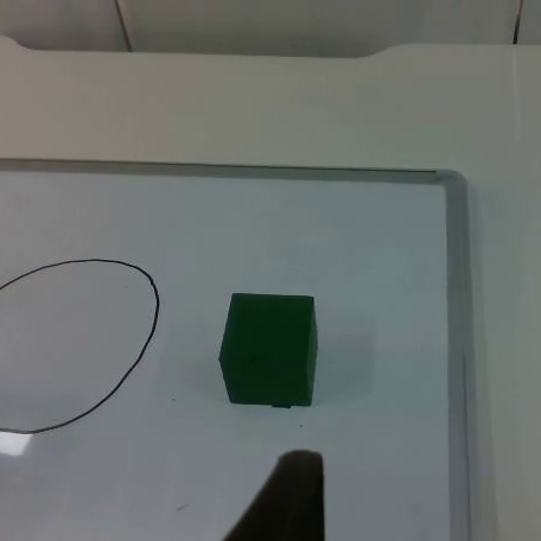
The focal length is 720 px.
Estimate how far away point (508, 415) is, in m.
0.43
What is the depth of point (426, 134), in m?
0.62
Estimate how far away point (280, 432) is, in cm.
42.7
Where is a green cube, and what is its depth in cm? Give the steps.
Location: (269, 349)
Edges: (265, 404), (270, 294)
Apparent size = sqrt((270 - 265)^2 + (404 - 294)^2) = 110 px
Physical size ≈ 6.6 cm
Distance from the camera = focal length * physical size / apparent size = 720 * 6.6 / 110 = 43.2 cm
